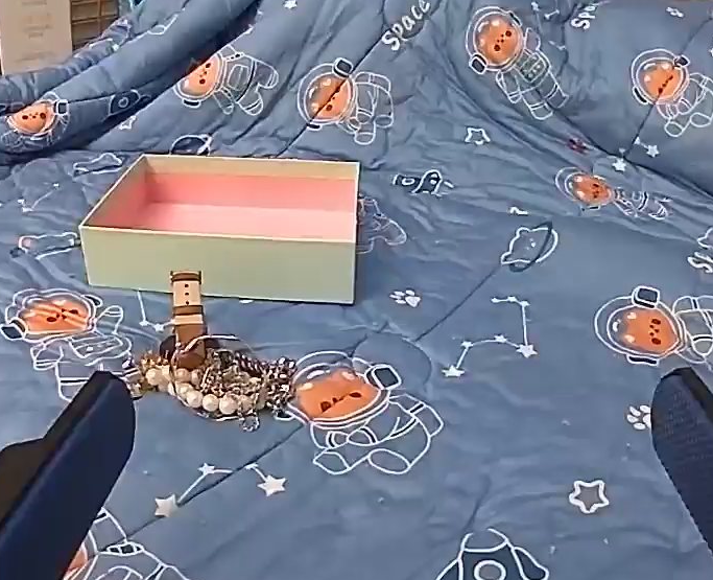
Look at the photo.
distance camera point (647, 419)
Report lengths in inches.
approx. 13.7 inches
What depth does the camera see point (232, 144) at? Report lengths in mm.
approx. 678 millimeters
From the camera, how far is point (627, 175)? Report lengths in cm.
approx. 62.8 centimeters
